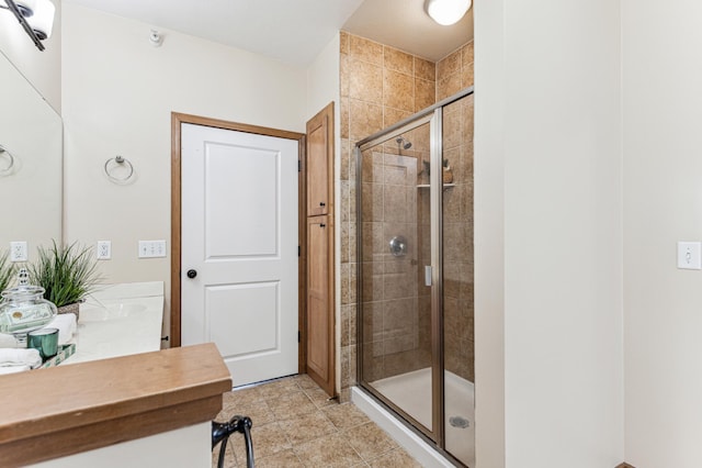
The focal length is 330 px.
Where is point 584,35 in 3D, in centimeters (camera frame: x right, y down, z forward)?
(100, -85, 142)

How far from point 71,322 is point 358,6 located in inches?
89.7

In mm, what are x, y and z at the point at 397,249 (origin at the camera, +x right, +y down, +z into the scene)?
(307, 105, 2189)

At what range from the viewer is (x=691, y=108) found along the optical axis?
1.37 meters

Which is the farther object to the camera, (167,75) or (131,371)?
(167,75)

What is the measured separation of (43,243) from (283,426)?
1.66 meters

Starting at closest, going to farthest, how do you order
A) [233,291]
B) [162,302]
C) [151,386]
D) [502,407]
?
[151,386], [502,407], [162,302], [233,291]

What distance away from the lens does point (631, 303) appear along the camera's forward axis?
1.57 m

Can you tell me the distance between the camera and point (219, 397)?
0.42m

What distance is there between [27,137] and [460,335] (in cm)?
237

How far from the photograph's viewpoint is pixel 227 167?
8.45ft

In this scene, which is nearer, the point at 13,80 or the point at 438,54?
the point at 13,80

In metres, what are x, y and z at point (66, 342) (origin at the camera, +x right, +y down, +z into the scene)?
(-0.99, 0.38, 1.16)

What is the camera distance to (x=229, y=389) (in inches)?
16.0

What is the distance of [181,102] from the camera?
2.43 metres

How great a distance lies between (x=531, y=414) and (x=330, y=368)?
1508 mm

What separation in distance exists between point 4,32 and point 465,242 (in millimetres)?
2245

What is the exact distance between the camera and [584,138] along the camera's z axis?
4.66 ft

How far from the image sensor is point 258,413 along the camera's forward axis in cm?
221

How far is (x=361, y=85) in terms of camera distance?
2.46 m

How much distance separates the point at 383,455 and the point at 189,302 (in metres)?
1.66

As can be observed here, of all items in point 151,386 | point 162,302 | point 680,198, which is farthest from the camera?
point 162,302
